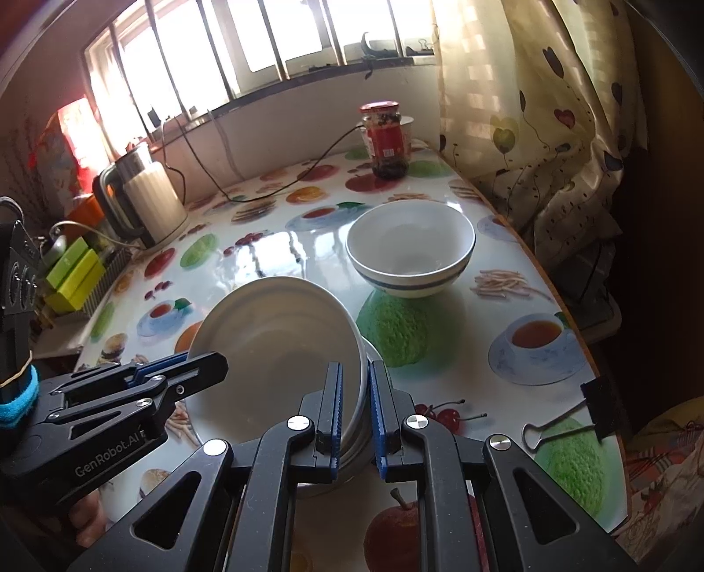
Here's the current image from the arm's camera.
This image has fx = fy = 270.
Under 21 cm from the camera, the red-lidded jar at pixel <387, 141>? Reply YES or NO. NO
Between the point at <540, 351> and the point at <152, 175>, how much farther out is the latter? 23.0 cm
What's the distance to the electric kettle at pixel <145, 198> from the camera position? 41.4 cm
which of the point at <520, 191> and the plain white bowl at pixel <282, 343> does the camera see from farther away the point at <520, 191>
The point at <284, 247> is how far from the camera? 35.7 cm
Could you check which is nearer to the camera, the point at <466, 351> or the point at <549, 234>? the point at <466, 351>
